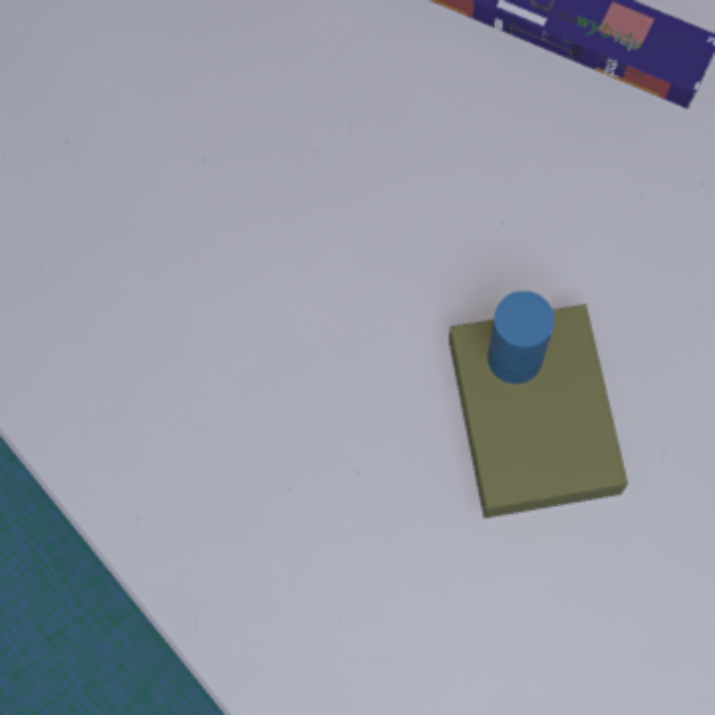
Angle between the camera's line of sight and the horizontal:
71 degrees
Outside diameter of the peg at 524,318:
0.02 m
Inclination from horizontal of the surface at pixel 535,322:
0 degrees
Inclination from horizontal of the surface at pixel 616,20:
0 degrees
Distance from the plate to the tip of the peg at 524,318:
0.05 m
